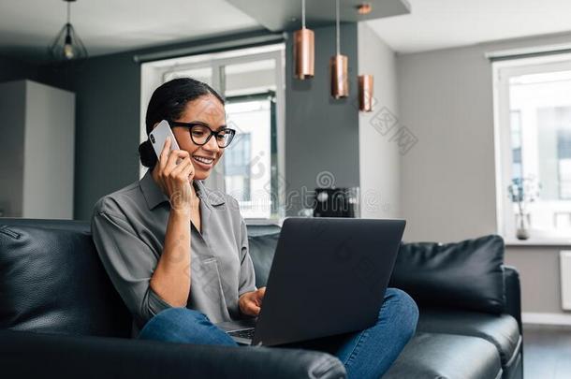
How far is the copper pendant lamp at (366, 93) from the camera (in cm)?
396.7
